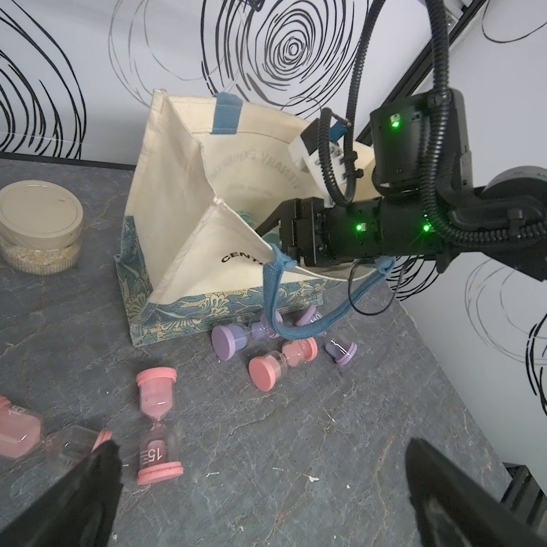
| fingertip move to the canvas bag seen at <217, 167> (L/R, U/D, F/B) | 2.1 inches to the left, 1.1 inches up, 13.0 inches forward |
